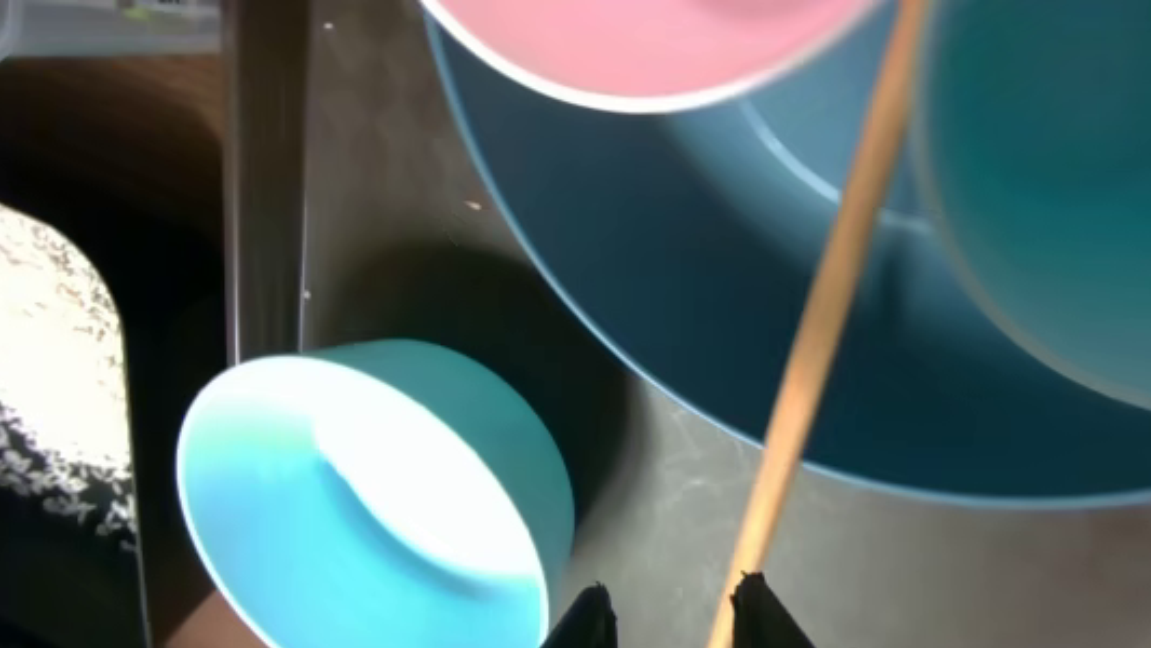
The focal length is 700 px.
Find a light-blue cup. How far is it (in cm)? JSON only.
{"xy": [374, 478], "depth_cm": 24.4}
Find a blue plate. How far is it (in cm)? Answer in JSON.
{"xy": [672, 208], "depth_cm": 16.1}
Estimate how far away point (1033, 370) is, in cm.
14.5
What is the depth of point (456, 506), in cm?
23.9
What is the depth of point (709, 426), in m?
0.199
